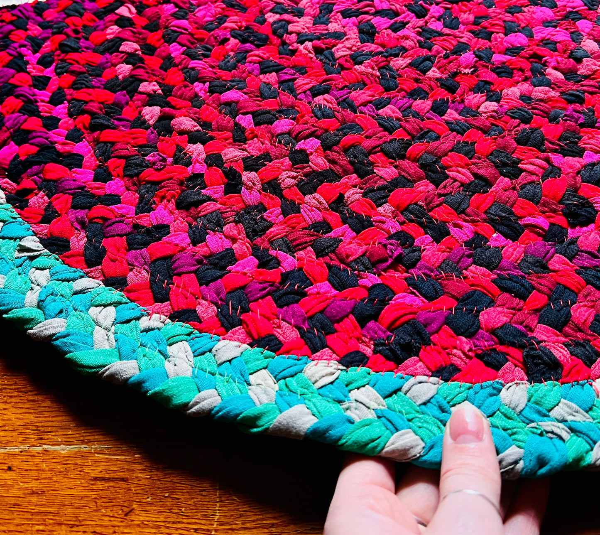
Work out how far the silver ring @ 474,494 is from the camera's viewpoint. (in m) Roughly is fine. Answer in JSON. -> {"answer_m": 0.29}
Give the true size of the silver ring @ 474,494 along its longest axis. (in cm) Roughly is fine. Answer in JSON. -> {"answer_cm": 2}
